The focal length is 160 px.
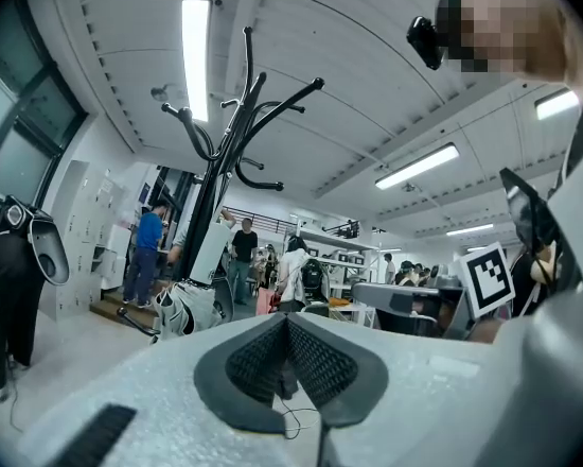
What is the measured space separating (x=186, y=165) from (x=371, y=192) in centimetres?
363.2

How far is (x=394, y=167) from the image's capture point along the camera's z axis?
1971mm

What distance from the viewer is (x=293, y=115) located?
1648 mm

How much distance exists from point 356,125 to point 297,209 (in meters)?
3.253

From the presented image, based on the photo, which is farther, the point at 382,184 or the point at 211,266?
the point at 382,184

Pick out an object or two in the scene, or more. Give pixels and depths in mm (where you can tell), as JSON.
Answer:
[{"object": "umbrella", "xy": [188, 308]}, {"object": "rack", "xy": [223, 148], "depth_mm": 282}]

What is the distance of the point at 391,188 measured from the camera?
8.957 feet

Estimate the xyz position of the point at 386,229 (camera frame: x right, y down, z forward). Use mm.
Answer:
(2619, -108, 4081)

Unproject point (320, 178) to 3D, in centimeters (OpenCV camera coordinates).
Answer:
(54.8, -102.4, 289.6)

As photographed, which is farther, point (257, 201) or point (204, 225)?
point (257, 201)

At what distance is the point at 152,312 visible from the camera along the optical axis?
1.669m

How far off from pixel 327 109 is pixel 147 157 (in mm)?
3202

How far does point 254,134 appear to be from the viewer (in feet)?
0.939

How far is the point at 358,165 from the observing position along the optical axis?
227.4 cm

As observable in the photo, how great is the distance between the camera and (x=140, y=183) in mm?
2584

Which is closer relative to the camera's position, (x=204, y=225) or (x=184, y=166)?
(x=204, y=225)

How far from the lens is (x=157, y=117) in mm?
1580

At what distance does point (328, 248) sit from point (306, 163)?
1.756 metres
